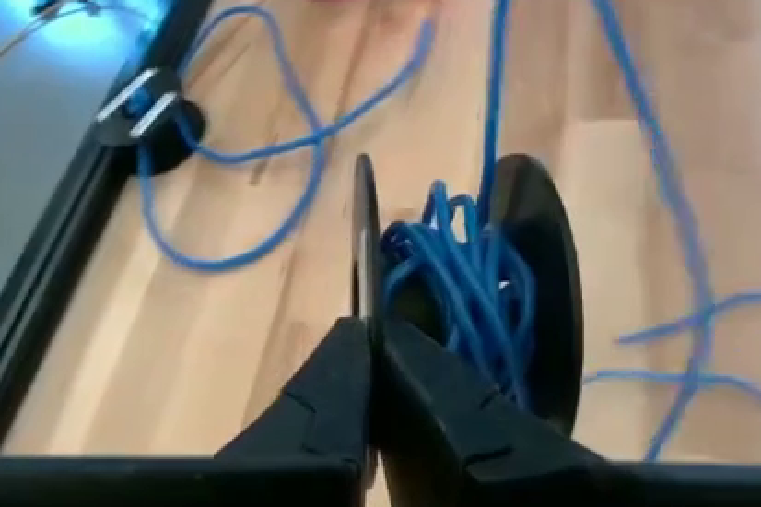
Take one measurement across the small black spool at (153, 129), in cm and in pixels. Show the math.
True size: about 6.3 cm
Edge pixels: (123, 89), (179, 163)
Size in the image = sqrt((179 - 123)^2 + (163 - 89)^2) = 93 px
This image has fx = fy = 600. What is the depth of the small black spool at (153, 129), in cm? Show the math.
Depth = focal length * true size / size in the image = 600 * 6.3 / 93 = 40.6 cm
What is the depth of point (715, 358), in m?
0.23
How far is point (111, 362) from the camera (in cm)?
33.3
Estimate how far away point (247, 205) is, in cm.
36.0
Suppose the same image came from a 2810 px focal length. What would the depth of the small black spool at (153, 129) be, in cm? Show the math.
Depth = focal length * true size / size in the image = 2810 * 6.3 / 93 = 190.4 cm
